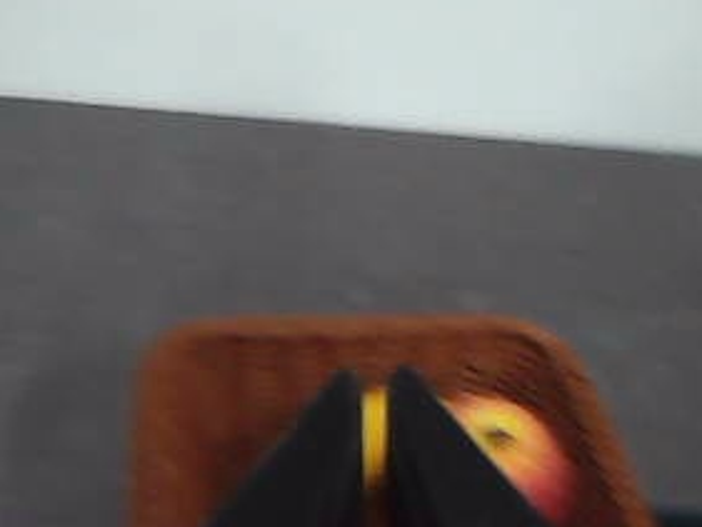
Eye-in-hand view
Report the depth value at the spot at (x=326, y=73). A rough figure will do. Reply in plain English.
The camera sees the spot at (x=326, y=73) at a depth of 77 centimeters.
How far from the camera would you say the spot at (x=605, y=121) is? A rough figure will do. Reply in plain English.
The z-distance from the camera to the spot at (x=605, y=121) is 80 centimeters.
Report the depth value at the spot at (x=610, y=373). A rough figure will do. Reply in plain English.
The camera sees the spot at (x=610, y=373) at a depth of 62 centimeters.
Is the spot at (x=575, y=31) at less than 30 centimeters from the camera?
nope
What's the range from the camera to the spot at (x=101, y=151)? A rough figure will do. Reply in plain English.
In this image, the depth of the spot at (x=101, y=151) is roughly 73 centimeters.
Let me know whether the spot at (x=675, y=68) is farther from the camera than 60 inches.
nope
